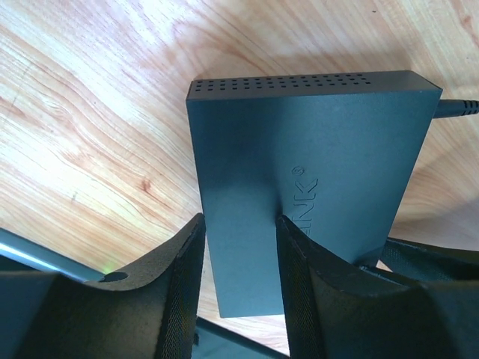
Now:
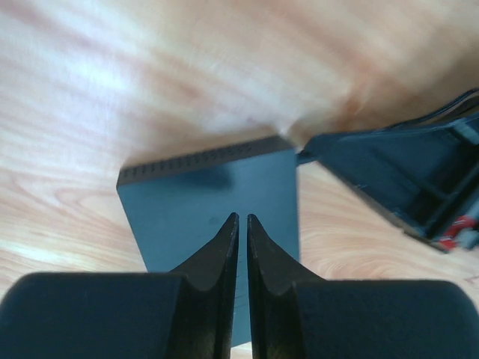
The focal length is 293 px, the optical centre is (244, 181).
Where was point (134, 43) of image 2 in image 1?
out of view
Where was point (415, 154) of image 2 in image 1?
out of view
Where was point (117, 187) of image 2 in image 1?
moved
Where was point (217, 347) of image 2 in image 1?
on the gripper
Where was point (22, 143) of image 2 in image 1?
out of view
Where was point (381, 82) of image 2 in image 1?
out of view
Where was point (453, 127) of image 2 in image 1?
out of view
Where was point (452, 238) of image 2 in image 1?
out of view
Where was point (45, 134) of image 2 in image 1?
out of view
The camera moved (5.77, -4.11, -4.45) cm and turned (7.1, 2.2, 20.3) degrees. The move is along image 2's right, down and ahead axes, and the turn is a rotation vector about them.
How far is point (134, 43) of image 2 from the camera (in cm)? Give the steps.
In image 1: out of view, so can't triangulate
Depth ≈ 14.2 cm
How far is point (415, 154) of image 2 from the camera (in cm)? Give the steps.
In image 1: out of view, so can't triangulate
Depth ≈ 16.6 cm
